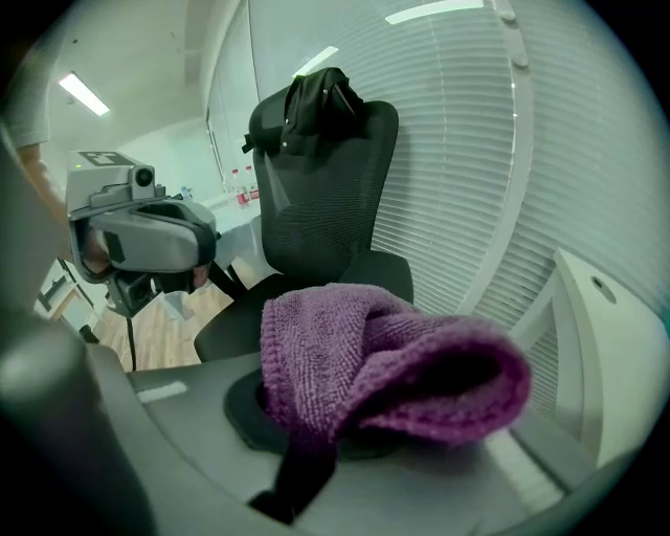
Input: what's the real distance the spot at pixel <467, 272> to the spot at pixel <477, 238>
(1) 50 mm
(2) 106 mm
Output: 2
Input: Checking: how far is the spot at pixel <281, 281> from my camera right now?
(1) 446 mm
(2) 1026 mm
(3) 294 mm
(4) 676 mm
Output: 4
Input: If I drew a straight line from the spot at pixel <341, 182> to the spot at pixel <458, 225>, how long would it be?
(1) 160 mm
(2) 675 mm
(3) 329 mm
Output: 3
Input: What's the distance to the spot at pixel <477, 238> from the camera position?
(1) 306 mm
(2) 184 mm
Output: 1
